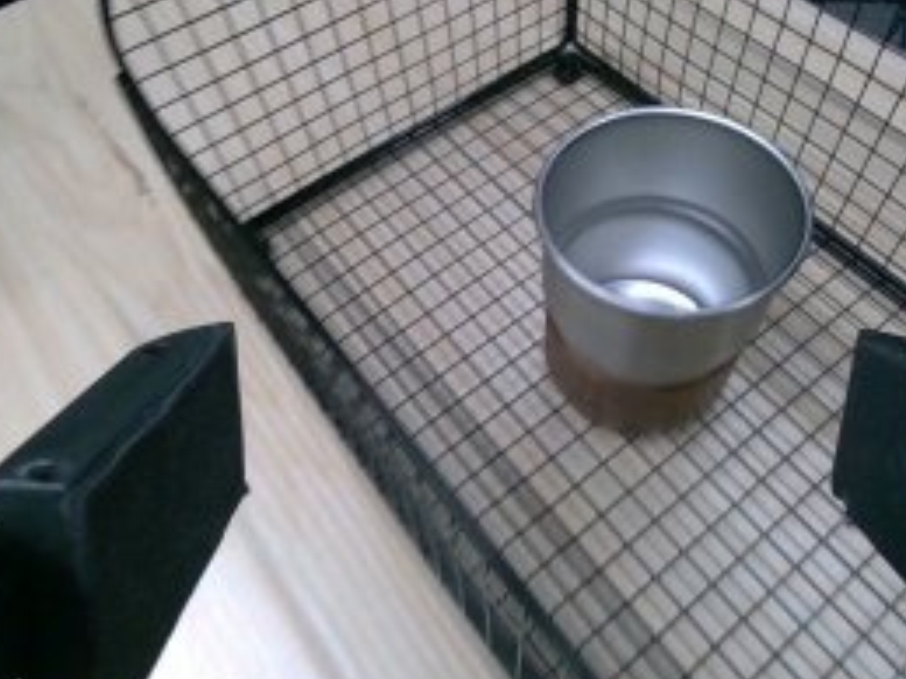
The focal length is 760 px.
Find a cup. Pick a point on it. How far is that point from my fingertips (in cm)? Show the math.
Where the fingertips would meet: pixel (524, 352), depth ≈ 11.2 cm
Cup: pixel (669, 201), depth ≈ 27.2 cm
Ahead = object depth − fingertip depth = 27.2 − 11.2 = 16.0 cm
Right of the fingertips ≈ 6.5 cm
Down from the fingertips ≈ -4.5 cm
Distance = √(ahead² + right² + down²) = √(16.0² + 6.5² + (-4.5)²) = 17.8 cm
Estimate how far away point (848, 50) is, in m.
0.38
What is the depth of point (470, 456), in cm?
27.7
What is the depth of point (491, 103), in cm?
37.6
